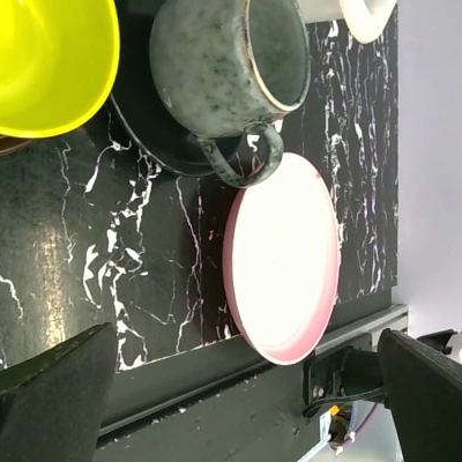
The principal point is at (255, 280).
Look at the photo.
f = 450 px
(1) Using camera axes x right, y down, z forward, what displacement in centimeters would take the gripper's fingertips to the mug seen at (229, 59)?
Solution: (-1.3, -14.4, 10.3)
